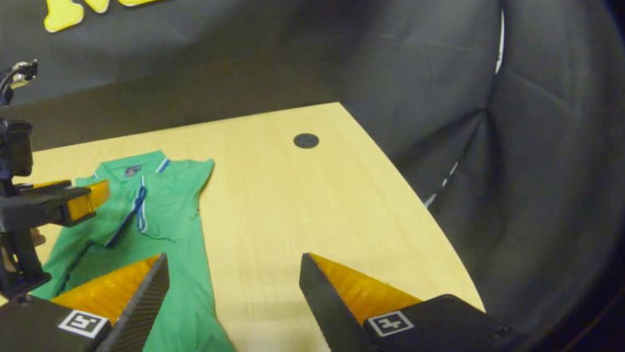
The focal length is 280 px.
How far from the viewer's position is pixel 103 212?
1.209 feet

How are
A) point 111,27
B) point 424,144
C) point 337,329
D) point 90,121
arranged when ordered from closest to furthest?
point 337,329 < point 111,27 < point 90,121 < point 424,144

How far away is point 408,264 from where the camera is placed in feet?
1.174

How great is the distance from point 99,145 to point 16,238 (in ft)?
1.714

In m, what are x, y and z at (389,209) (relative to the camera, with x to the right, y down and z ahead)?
(0.130, 0.065, 0.435)

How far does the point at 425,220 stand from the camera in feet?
1.365

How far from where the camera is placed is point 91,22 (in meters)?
0.305

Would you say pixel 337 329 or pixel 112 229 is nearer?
pixel 337 329

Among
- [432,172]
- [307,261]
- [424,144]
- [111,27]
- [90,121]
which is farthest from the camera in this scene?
[432,172]

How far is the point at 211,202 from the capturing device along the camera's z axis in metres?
0.434

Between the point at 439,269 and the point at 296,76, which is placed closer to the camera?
the point at 439,269

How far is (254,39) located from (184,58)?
0.150 metres

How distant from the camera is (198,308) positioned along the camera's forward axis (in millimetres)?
284

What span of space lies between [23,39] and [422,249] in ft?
2.997

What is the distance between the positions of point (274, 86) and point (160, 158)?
1.045ft

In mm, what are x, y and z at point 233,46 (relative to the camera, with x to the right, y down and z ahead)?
(-145, -291, 459)

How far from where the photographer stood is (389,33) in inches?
20.48

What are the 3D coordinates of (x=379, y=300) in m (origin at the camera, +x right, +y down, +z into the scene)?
(0.033, 0.062, 0.105)

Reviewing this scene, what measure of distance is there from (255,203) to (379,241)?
8.31 inches

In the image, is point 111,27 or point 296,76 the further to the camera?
point 296,76

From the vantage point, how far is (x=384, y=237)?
1.296ft

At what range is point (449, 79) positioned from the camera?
22.46 inches

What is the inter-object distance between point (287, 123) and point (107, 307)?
589 mm
